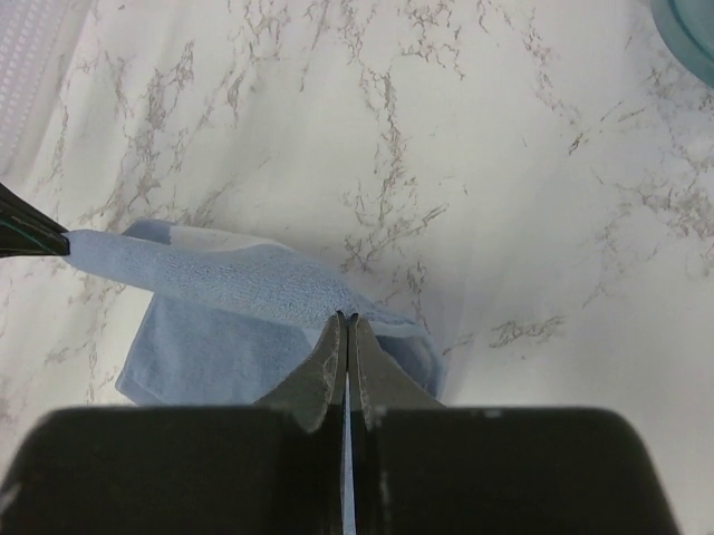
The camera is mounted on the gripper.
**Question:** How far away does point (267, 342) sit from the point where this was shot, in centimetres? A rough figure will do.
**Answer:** It's 30 cm away.

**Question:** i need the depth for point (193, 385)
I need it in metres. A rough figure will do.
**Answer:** Depth: 0.32 m.

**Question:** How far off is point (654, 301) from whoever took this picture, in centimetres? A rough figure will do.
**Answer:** It's roughly 21 cm from the lens.

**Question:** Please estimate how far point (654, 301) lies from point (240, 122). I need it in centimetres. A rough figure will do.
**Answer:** Estimated: 32 cm.

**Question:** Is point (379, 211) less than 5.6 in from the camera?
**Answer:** no

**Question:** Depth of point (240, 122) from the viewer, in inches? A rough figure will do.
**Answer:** About 14 in from the camera.

